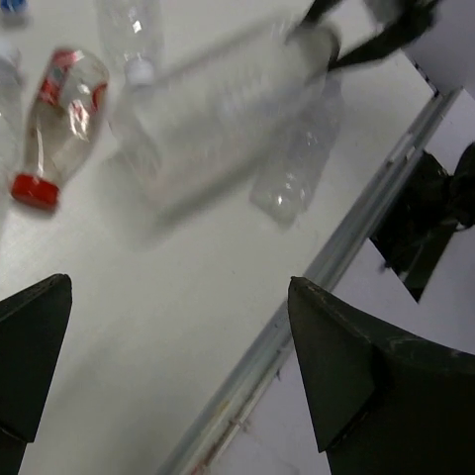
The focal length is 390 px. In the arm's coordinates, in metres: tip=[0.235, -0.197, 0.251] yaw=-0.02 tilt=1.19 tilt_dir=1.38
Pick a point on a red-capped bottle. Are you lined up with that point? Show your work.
Red-capped bottle: pixel (65, 110)
Spot straight below the gripper: (88, 321)
Offset right in the picture ≈ -0.042 m
Offset up in the picture ≈ 0.184 m
Picture right, in the arm's axes = (cos(yaw), sin(yaw)) = (cos(-0.02), sin(-0.02)) = (1.000, -0.020)
Picture up, in the arm's axes = (-sin(yaw), cos(yaw)) = (0.020, 1.000)
Move = offset right * picture right + offset up * picture up = -0.042 * (1.000, -0.020) + 0.184 * (0.020, 1.000) = (-0.038, 0.185) m
Target = tip + move = (0.235, -0.197) + (-0.038, 0.185) = (0.197, -0.012) m
Distance to move = sqrt((-0.038)^2 + 0.185^2) = 0.189 m
Lined up (within 0.02 m)? 0.189 >= 0.02, so no
